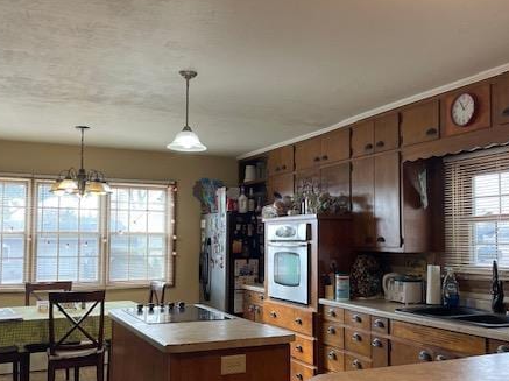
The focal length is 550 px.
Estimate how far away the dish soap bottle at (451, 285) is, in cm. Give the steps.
Endpoints: (449, 269), (451, 307)
Actual span ≈ 27.7 cm
Apparent span = √((451 - 449)² + (307 - 269)²) = 38 px
Depth = focal length × actual span / apparent span = 550 × 27.7 / 38 = 400.9 cm
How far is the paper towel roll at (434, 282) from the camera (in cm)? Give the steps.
Endpoints: (434, 264), (433, 304)
Actual span ≈ 29.6 cm
Apparent span = √((434 - 433)² + (304 - 264)²) = 40 px
Depth = focal length × actual span / apparent span = 550 × 29.6 / 40 = 407.0 cm
